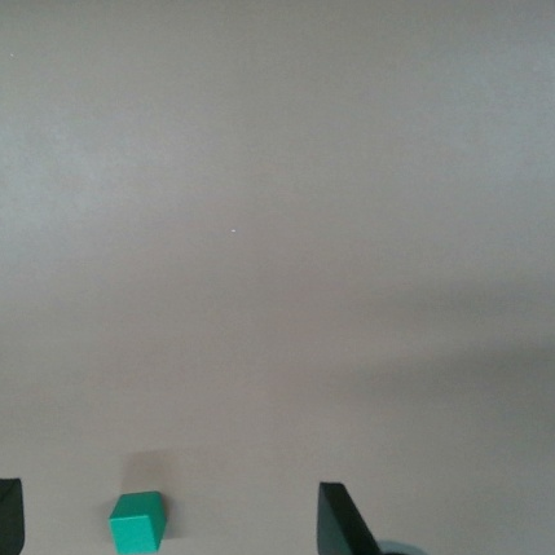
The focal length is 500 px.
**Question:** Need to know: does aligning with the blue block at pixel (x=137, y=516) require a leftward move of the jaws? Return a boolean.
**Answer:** True

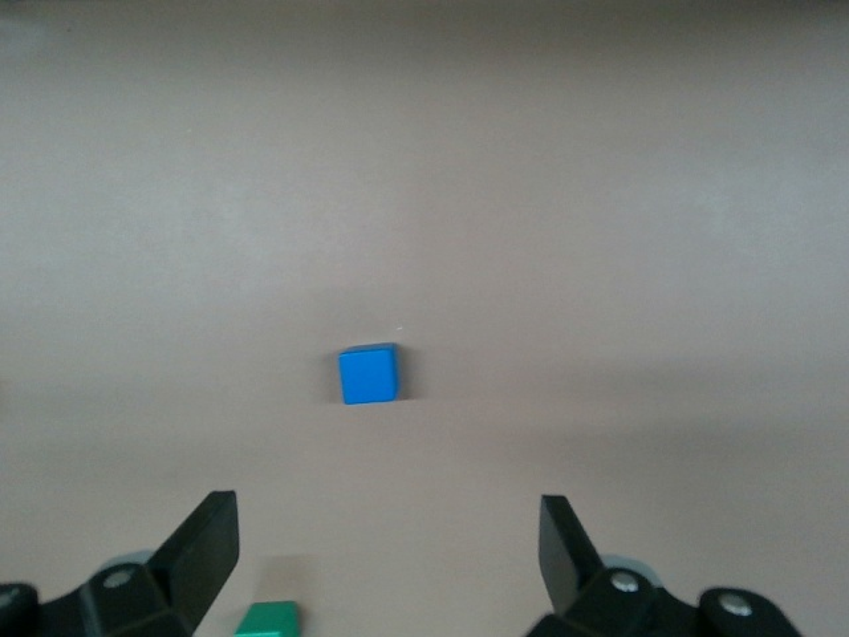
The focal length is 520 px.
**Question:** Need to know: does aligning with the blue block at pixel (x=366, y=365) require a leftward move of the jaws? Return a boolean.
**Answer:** True

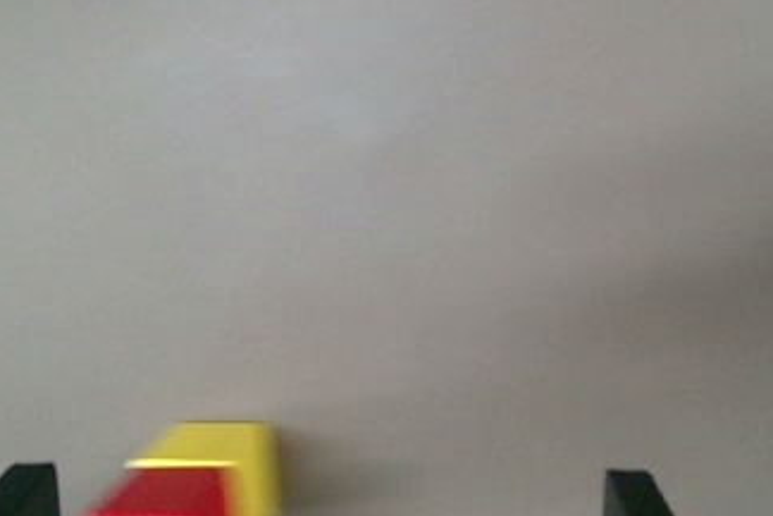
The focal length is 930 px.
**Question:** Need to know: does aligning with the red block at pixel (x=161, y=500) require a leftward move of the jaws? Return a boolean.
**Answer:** True

